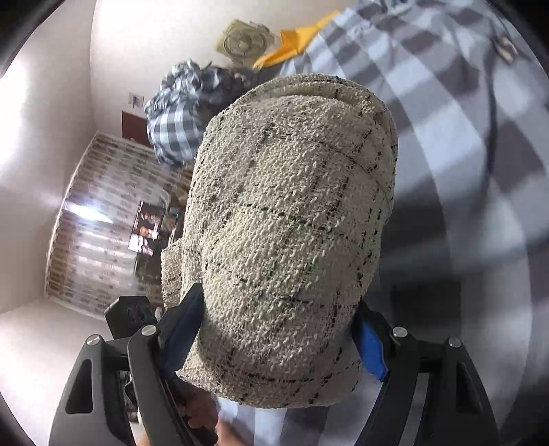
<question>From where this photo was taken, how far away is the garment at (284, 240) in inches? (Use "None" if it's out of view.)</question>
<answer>In camera coordinates, the garment at (284, 240) has a depth of 3.2 inches.</answer>
